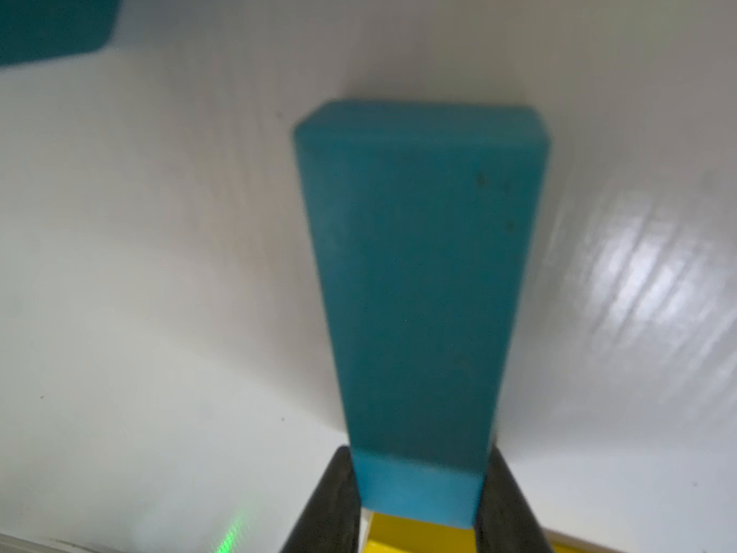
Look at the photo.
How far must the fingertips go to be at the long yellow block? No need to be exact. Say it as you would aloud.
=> twenty-eight millimetres
